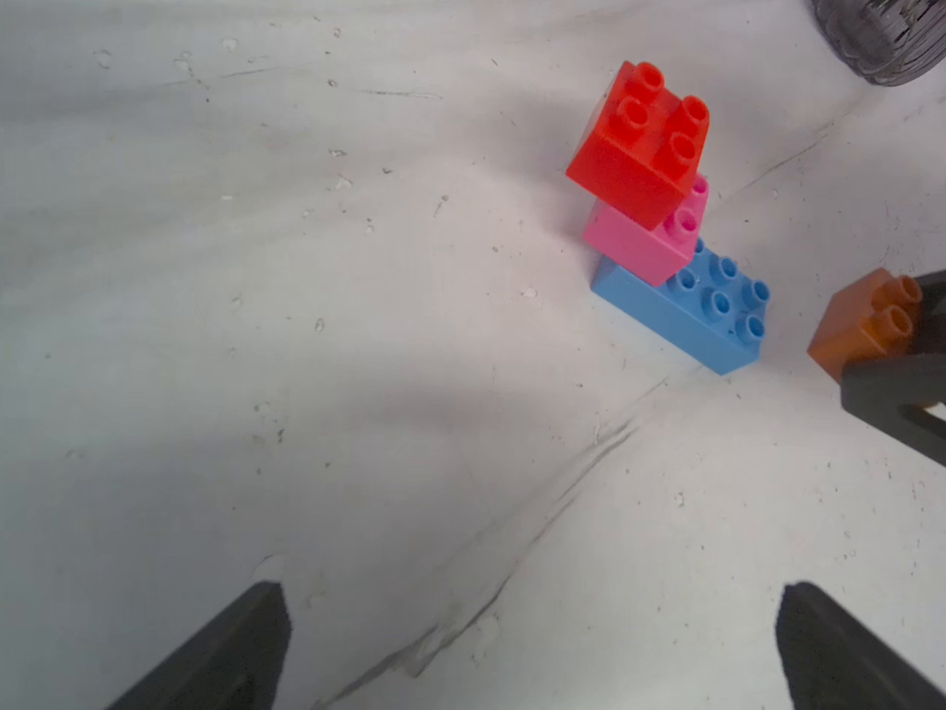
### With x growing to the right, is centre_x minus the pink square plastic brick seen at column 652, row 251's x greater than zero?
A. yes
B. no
B

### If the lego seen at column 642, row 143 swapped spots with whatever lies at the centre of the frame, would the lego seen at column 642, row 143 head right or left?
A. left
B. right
A

